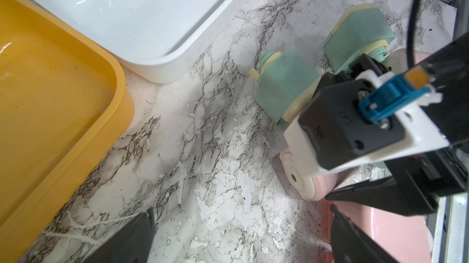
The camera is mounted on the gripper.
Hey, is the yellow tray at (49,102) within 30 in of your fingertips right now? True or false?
True
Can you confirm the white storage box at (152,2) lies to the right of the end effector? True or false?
False
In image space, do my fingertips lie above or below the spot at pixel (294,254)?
Above
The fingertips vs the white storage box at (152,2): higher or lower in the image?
Lower
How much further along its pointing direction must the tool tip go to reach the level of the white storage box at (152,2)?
29.5 cm
